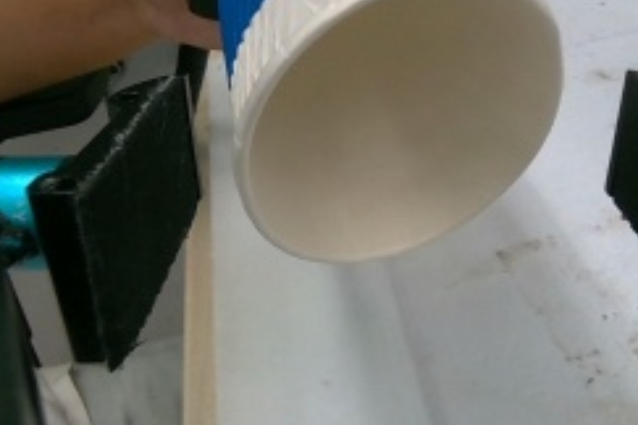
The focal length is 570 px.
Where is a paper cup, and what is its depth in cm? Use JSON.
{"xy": [353, 166], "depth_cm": 12.0}
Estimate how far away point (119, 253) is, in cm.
8.0
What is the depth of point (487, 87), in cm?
11.9
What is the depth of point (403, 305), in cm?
26.0
